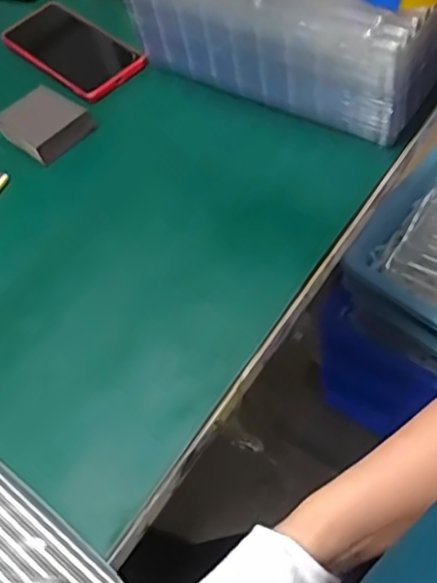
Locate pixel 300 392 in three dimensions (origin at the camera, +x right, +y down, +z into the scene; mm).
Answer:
(160, 196, 1198)

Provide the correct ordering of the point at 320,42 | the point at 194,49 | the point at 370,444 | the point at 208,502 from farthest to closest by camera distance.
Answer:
the point at 370,444, the point at 208,502, the point at 194,49, the point at 320,42

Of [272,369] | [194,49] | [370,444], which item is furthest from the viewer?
[272,369]

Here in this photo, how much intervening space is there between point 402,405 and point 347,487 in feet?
1.975

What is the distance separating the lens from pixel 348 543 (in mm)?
354

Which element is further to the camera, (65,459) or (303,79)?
(303,79)

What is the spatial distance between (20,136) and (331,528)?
0.428 meters

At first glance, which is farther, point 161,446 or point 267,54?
point 267,54

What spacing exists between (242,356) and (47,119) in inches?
11.40

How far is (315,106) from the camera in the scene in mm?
532

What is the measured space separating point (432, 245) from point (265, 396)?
49.9cm

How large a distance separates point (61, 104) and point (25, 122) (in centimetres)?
3.6

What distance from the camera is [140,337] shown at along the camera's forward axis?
45.5 cm

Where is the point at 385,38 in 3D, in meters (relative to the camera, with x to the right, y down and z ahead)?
(0.126, -0.191, 0.458)

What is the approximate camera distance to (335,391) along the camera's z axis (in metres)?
1.124

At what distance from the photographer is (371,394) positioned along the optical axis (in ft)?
3.299

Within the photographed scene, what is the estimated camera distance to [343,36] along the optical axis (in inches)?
18.20

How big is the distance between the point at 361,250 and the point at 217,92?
35.0 cm

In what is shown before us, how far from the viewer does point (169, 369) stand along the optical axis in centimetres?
43.7

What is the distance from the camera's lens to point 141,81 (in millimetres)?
614

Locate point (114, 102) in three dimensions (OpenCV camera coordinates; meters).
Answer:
(-0.100, -0.183, 0.602)

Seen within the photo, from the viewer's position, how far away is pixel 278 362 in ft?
3.967
